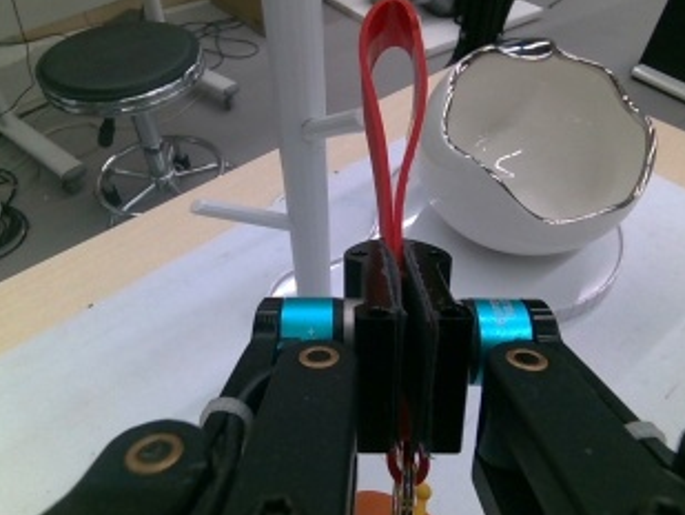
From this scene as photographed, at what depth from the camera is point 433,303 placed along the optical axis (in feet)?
0.278

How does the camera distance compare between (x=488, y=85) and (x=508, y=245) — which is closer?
(x=508, y=245)

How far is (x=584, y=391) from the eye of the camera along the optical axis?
0.064m

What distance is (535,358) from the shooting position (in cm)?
7.2

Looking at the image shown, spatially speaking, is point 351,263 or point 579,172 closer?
point 351,263

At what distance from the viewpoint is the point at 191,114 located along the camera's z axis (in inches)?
64.36

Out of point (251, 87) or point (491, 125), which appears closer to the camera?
point (491, 125)

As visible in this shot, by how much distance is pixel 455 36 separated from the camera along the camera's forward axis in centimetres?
194.6

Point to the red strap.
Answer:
(393, 127)

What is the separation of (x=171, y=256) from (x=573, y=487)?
0.326 metres

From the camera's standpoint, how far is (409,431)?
0.089 meters

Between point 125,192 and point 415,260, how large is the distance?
1.342 m

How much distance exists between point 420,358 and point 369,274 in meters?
0.021

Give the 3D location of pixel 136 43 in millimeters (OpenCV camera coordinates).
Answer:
(-421, -437, 982)

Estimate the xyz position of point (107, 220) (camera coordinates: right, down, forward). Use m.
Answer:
(-0.625, -0.097, 1.280)

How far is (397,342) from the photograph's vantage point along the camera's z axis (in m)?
0.082

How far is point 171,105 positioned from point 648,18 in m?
2.137

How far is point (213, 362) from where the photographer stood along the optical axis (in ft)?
0.891
